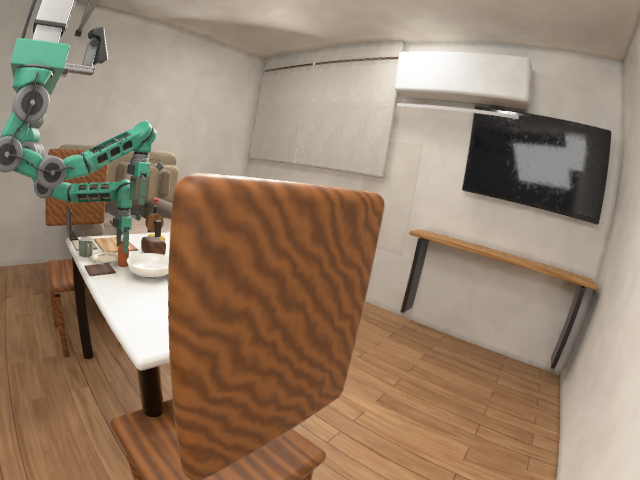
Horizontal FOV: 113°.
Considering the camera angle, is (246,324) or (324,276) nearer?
(246,324)

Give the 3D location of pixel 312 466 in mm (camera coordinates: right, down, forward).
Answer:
(-21, 632, 751)

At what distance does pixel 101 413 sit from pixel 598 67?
4.200m

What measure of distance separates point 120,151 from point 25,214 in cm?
269.8

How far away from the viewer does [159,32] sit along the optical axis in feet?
9.479

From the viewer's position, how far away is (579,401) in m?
1.351

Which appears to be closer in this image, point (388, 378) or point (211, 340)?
point (211, 340)

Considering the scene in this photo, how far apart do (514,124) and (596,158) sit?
752 millimetres

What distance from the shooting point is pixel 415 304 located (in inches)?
119.86

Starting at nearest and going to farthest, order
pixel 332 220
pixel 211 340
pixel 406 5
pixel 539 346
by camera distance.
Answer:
pixel 211 340, pixel 332 220, pixel 406 5, pixel 539 346

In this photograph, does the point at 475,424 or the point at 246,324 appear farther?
the point at 475,424

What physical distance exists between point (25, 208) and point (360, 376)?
3493 millimetres

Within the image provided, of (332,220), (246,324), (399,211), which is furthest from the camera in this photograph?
(399,211)

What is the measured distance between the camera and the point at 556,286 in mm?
2195

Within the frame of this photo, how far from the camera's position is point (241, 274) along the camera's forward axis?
0.386 m

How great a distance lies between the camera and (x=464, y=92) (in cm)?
235.1

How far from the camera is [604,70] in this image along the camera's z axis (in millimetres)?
1717

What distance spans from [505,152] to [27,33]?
15.114 ft

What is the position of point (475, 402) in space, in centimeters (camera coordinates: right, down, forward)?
(103.6, 108.3, 179.9)

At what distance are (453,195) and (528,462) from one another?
223.5cm

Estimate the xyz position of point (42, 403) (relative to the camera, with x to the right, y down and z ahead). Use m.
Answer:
(-1.401, 0.825, 1.056)

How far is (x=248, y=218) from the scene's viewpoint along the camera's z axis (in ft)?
1.224

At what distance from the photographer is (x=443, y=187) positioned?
110.44 inches
